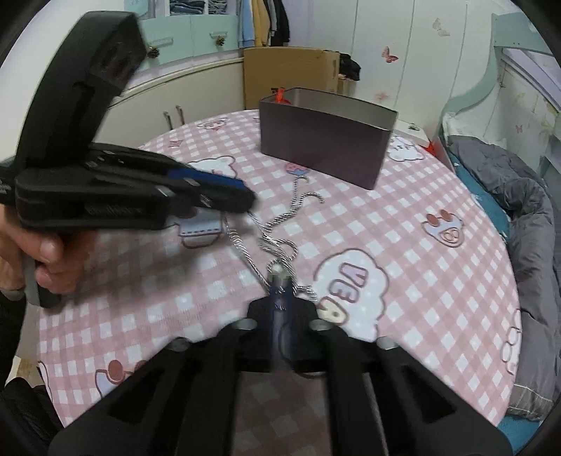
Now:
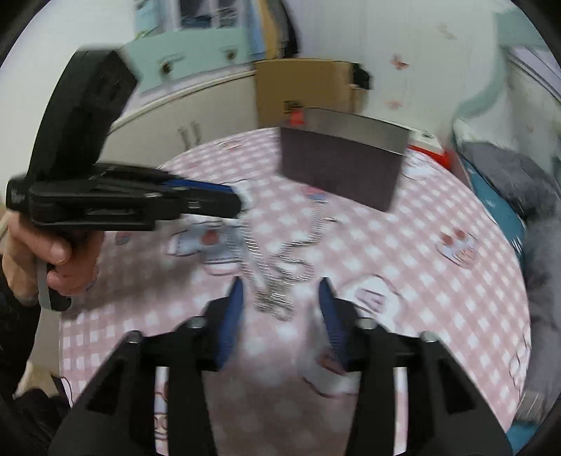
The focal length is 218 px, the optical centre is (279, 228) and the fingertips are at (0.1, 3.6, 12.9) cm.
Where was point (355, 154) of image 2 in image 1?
[339, 130]
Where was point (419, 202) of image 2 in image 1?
[403, 182]
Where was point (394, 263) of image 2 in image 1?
[378, 239]
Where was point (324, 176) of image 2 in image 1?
[306, 153]
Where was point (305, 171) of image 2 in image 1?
[287, 149]
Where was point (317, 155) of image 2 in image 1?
[300, 130]
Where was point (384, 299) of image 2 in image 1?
[368, 274]
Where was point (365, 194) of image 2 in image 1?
[347, 172]
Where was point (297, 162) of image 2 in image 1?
[279, 140]
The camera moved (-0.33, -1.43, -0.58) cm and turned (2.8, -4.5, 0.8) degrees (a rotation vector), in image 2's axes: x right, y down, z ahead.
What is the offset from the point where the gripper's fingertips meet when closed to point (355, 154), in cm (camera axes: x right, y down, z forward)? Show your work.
In image 1: (339, 130)
Lens distortion: too large to triangulate
Estimated depth ≈ 18.9 cm
Right of the camera ≈ 7.1 cm
Down from the camera ≈ -7.0 cm
Offset = (right, down, depth) − fingertips = (7.1, -7.0, 18.9) − (0.1, 3.6, 12.9) = (7.0, -10.6, 6.0) cm
Between the fingers? no
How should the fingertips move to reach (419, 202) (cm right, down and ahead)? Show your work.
In image 1: (403, 182)
Lens distortion: too large to triangulate
Estimated depth ≈ 21.6 cm
Right of the camera ≈ 16.4 cm
Down from the camera ≈ -3.0 cm
Offset = (right, down, depth) − fingertips = (16.4, -3.0, 21.6) − (0.1, 3.6, 12.9) = (16.3, -6.6, 8.7) cm
Between the fingers? no
